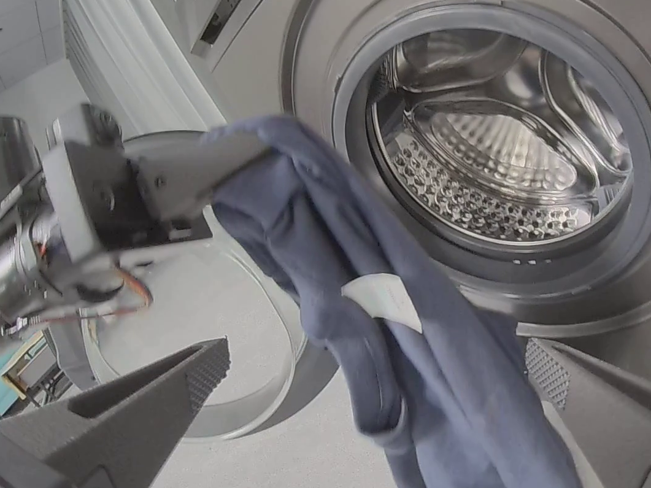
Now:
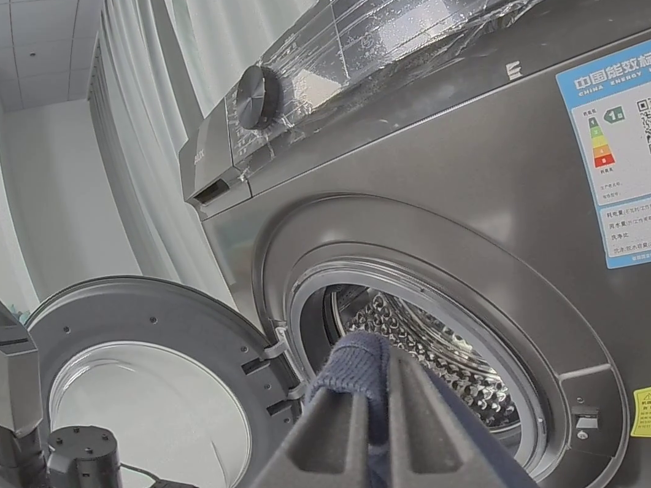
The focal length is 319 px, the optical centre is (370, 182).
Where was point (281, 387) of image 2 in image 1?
hidden
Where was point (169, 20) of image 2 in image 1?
out of view
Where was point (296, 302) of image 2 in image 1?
[339, 105]
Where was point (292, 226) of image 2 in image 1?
[325, 2]
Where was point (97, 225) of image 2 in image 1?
hidden
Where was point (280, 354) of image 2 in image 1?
hidden
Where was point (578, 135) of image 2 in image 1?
out of view
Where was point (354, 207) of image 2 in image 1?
out of view
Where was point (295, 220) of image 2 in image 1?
out of view
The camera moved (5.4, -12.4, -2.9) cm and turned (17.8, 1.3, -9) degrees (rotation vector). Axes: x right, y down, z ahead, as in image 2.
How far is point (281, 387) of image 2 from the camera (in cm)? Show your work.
In image 1: hidden, so can't triangulate
Depth by eye ≈ 39.8 cm
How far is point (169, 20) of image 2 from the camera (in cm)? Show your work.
In image 1: out of view, so can't triangulate
Depth by eye ≈ 141.3 cm
